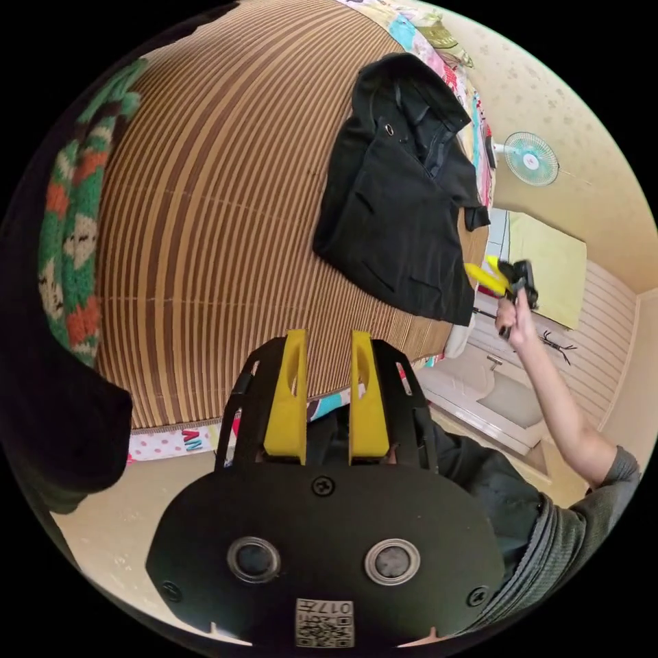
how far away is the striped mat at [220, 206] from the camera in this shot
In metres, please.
Roughly 0.128 metres from the viewpoint.

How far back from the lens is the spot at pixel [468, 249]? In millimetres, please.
648 millimetres, roughly.

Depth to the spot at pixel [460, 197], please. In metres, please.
About 0.376 metres.

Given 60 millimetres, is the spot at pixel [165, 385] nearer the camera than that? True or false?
False.

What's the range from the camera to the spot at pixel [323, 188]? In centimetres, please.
I'd say 18.3 centimetres.

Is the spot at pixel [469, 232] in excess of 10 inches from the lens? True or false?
True.

